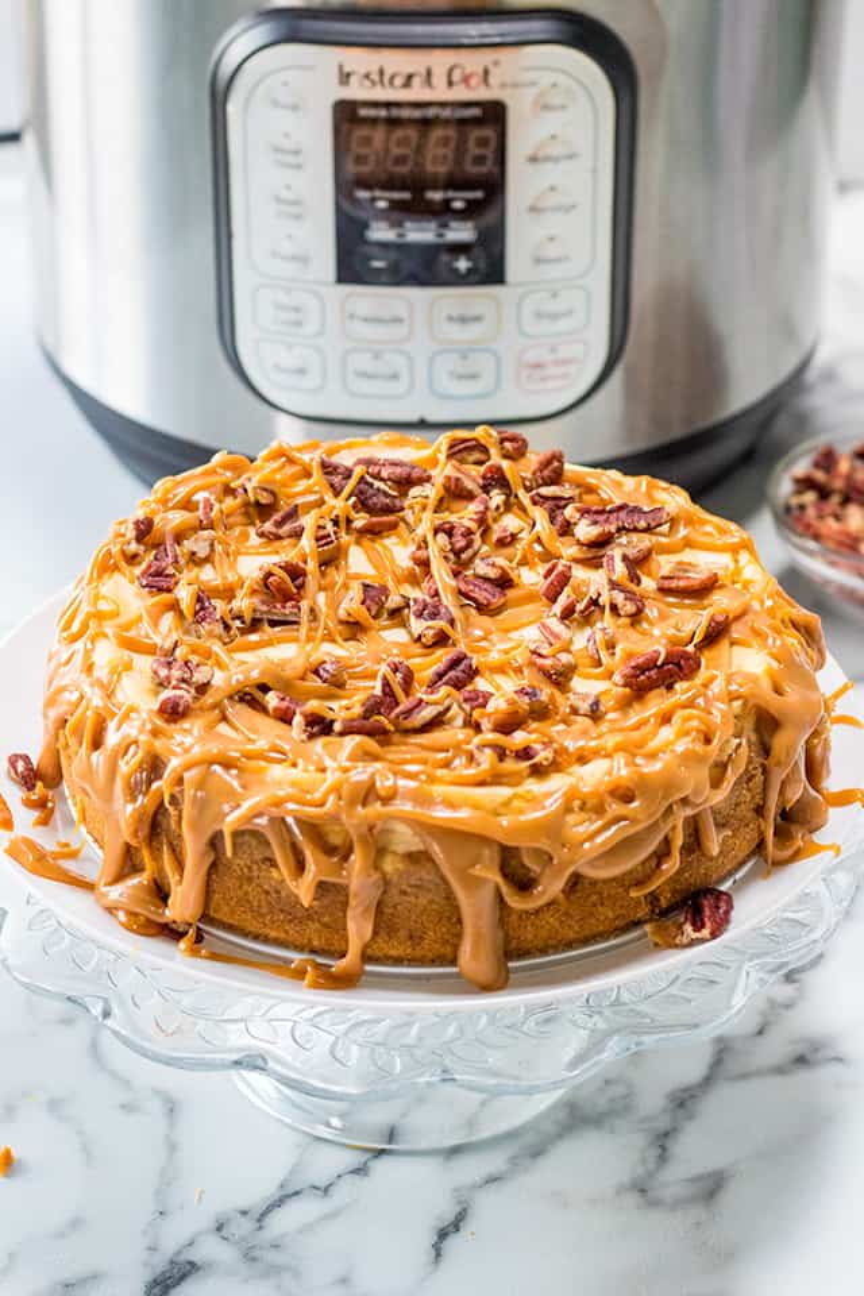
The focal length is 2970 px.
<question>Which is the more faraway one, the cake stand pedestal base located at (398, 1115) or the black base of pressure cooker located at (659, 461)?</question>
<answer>The black base of pressure cooker.</answer>
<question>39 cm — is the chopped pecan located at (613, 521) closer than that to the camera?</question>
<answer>No.</answer>
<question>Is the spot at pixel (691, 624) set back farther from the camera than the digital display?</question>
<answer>No.</answer>
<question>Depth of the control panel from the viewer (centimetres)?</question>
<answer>About 94.1 cm.</answer>
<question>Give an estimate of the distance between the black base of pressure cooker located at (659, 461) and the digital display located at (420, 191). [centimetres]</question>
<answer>About 13.8 cm.</answer>
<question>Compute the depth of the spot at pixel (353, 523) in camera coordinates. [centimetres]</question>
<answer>About 85.5 cm.</answer>
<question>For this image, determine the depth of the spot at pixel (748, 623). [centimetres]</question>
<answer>About 81.2 cm.</answer>
